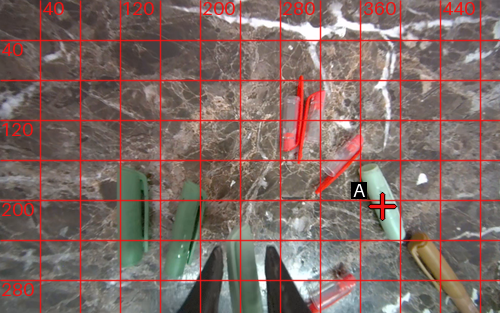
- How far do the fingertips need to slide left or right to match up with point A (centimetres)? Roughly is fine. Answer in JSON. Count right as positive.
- {"right_cm": 10}
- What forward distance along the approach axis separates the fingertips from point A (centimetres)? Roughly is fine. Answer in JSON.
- {"value_cm": 4}
